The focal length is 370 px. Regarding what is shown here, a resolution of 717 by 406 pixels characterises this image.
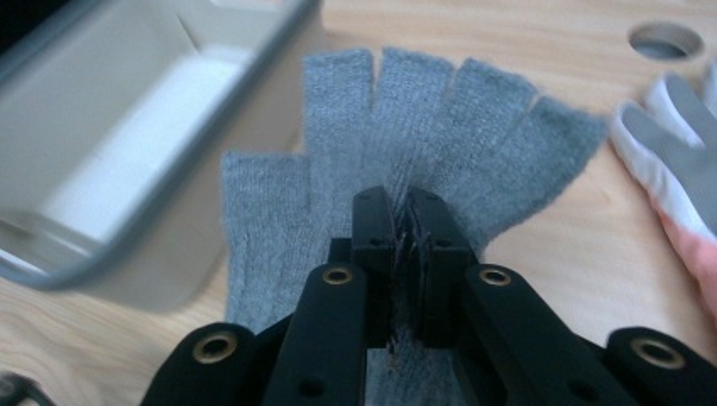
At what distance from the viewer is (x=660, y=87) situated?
0.242 metres

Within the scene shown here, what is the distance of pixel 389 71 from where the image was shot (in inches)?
4.60

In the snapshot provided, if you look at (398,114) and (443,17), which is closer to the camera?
(398,114)

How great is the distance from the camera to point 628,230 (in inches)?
8.59

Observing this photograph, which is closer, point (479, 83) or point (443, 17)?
point (479, 83)

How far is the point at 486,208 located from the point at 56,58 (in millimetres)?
344

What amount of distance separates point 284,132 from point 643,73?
27.9cm

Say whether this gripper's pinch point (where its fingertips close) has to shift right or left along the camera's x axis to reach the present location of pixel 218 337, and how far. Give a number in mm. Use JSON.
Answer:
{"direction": "left", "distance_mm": 31}

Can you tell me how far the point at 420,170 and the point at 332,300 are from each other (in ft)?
0.188

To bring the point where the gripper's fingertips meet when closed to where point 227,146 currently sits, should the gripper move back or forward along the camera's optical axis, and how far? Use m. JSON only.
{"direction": "forward", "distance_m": 0.105}

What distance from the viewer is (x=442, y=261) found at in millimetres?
78

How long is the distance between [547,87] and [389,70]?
0.226m

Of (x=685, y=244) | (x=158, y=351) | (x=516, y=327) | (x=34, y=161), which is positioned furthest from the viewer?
(x=34, y=161)

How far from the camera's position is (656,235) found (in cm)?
21.4

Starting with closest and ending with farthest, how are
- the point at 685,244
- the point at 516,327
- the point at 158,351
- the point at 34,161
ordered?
the point at 516,327
the point at 685,244
the point at 158,351
the point at 34,161

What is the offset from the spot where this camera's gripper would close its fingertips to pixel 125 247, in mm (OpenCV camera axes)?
(-117, 15, 57)

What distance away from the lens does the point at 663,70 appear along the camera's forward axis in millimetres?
279

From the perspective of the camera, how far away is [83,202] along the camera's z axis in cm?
29.6

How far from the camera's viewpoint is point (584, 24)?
31.9 cm

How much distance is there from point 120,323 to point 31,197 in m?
0.142

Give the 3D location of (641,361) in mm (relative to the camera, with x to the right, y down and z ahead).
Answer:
(40, 23, 52)

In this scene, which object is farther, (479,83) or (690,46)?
(690,46)

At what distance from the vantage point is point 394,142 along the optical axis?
4.40 inches

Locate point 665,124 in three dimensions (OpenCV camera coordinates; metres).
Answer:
(0.193, -0.049, 0.229)

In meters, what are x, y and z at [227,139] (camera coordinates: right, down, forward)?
(-0.076, -0.037, 0.215)

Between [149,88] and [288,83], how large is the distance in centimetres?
18.4

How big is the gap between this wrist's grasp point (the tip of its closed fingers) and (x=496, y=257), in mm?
137
